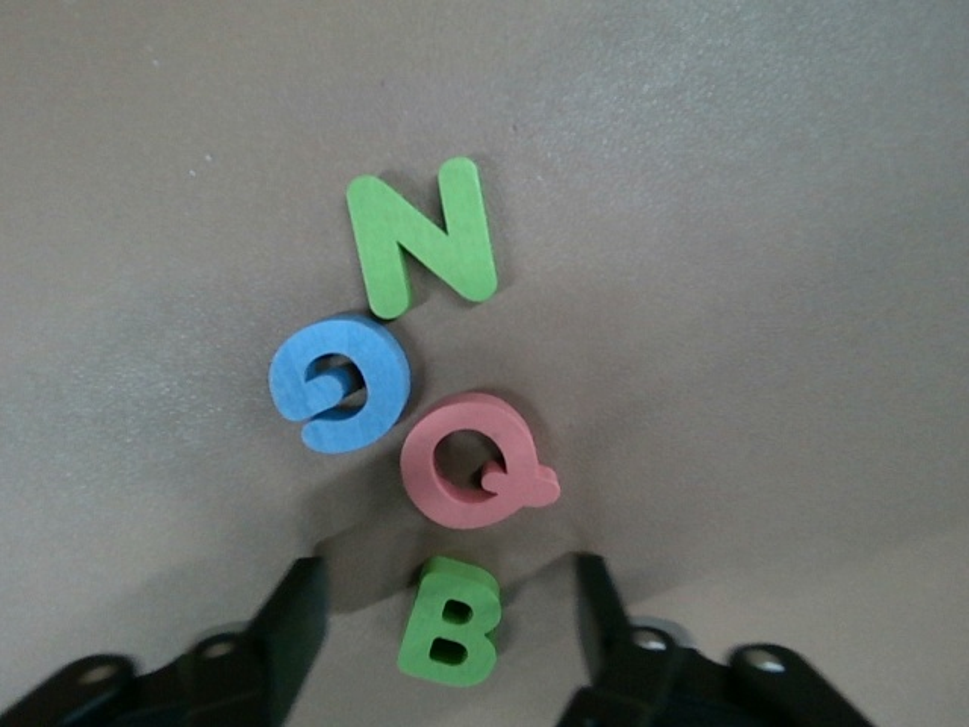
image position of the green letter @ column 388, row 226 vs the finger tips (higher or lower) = Higher
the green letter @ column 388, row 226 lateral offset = Left by 11 mm
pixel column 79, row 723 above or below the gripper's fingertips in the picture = Below
